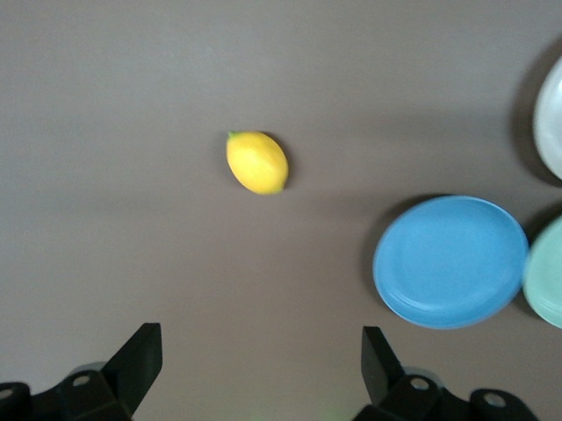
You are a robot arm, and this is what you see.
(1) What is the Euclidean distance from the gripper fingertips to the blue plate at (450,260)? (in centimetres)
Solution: 39.0 cm
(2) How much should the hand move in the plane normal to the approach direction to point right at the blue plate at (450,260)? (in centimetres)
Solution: Right: 24.1 cm / down: 3.0 cm
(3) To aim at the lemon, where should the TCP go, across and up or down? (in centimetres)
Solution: Left: 2.2 cm / up: 10.5 cm
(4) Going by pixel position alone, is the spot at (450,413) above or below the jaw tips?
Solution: Below
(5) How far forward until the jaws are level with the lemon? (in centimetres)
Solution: 24.5 cm
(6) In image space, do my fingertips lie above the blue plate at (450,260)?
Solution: No
